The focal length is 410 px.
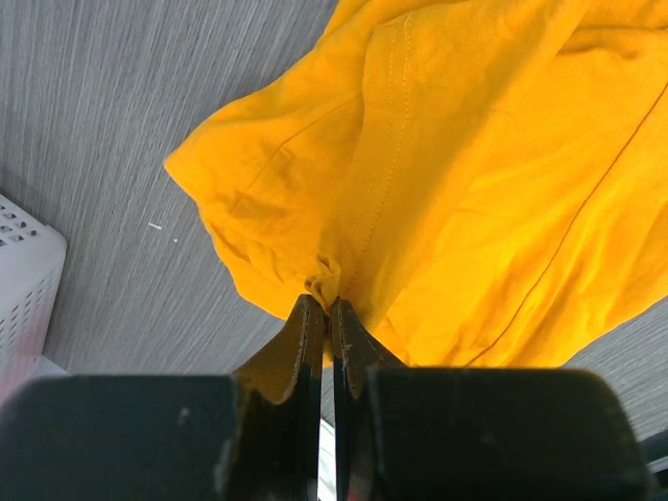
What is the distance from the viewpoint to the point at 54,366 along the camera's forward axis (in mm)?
422

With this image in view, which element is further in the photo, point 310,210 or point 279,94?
point 310,210

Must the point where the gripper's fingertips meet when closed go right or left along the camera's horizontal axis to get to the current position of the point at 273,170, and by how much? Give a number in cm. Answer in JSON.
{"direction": "left", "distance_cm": 3.1}

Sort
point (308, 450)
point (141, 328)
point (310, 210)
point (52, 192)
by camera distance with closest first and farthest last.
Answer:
point (308, 450) → point (310, 210) → point (52, 192) → point (141, 328)

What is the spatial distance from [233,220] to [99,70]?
0.122 m

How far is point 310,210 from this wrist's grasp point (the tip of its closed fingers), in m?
0.094

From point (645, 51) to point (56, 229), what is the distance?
38.6cm

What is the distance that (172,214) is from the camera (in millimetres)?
280

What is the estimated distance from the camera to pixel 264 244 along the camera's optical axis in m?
0.248

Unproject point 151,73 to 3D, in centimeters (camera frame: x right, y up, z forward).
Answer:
(-10.6, 10.4, 23.5)

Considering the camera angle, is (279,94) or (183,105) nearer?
(279,94)

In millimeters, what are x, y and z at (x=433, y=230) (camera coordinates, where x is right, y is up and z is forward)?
(50, 11, 208)

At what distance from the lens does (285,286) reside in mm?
256

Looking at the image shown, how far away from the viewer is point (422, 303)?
9.43 inches

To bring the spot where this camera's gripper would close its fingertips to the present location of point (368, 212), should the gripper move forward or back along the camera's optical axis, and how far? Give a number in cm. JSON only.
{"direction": "forward", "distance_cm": 5.6}

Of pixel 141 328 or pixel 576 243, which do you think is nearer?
pixel 576 243

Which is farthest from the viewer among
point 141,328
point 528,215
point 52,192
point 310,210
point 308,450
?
point 141,328

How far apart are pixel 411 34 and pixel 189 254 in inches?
8.00

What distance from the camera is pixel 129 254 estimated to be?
1.020 feet

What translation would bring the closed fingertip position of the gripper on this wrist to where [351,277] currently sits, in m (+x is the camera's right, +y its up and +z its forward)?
(0.009, 0.009, 0.006)

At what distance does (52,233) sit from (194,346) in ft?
0.461

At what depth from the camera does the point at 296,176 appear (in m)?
0.230

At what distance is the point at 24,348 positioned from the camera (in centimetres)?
33.3

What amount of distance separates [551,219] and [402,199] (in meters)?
0.076

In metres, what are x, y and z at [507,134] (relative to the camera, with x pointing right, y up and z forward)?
(0.081, 0.055, 0.191)

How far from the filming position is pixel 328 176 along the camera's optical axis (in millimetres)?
225

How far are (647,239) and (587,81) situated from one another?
79 mm
